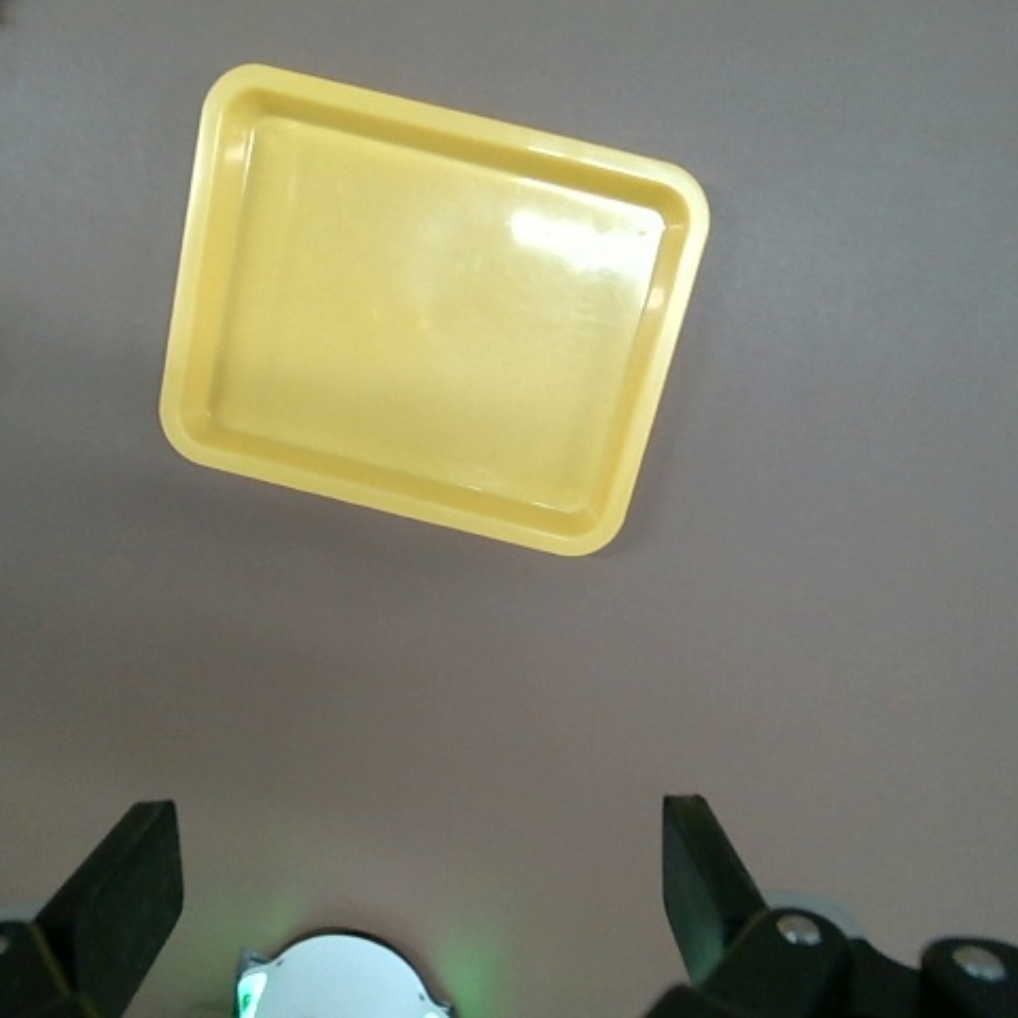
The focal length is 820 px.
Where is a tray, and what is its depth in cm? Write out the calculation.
Pixel: (431, 302)
Opposite edges: (183, 251), (665, 371)
Apparent size = √((665 - 183)² + (371 - 251)²) = 497 px
Real size ≈ 33.0 cm
Depth = focal length × real size / apparent size = 820 × 33.0 / 497 = 54.4 cm
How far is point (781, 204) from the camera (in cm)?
53.0
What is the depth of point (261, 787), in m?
0.666
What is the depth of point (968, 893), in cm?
63.6
